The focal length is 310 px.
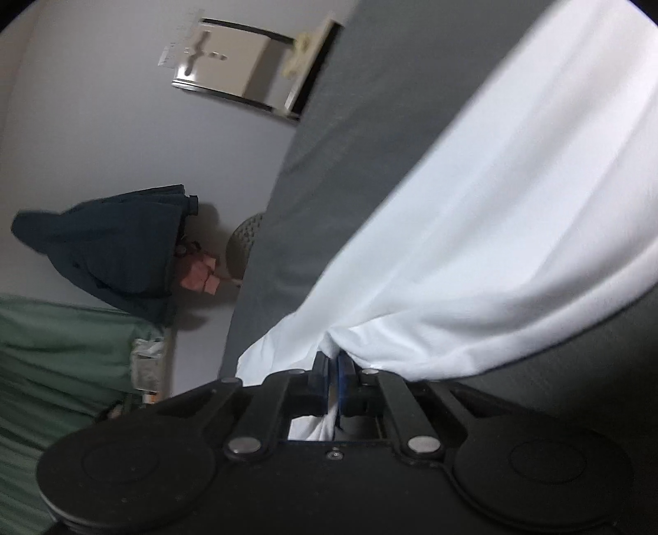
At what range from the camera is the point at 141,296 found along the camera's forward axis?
1.11 meters

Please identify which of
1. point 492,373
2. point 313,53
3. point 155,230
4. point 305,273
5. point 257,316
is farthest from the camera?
point 155,230

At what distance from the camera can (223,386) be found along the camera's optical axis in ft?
0.28

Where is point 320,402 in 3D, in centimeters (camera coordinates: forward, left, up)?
(9.3, 0.4, -3.8)

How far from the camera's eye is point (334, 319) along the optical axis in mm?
153

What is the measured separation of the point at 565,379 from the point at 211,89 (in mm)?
1450

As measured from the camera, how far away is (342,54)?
9.66 inches

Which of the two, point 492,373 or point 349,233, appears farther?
point 349,233

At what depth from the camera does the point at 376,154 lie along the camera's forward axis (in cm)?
16.5

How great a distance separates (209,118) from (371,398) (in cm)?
146.9

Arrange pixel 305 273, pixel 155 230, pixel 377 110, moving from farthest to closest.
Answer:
pixel 155 230 → pixel 305 273 → pixel 377 110

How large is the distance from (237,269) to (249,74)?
0.95m

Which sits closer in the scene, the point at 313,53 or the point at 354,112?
the point at 354,112

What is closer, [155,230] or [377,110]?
[377,110]

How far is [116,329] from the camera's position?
1.08 meters

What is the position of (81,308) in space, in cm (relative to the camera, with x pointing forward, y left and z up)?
(100.8, 111.9, -11.4)

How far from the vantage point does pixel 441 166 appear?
0.347 feet

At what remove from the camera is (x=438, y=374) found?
8.8 cm

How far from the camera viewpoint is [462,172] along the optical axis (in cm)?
9.8

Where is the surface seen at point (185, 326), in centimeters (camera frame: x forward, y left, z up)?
(128.5, 68.5, -20.0)

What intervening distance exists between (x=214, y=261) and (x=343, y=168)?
47.88 inches

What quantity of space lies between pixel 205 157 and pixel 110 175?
49.7 cm

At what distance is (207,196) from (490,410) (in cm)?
153.3
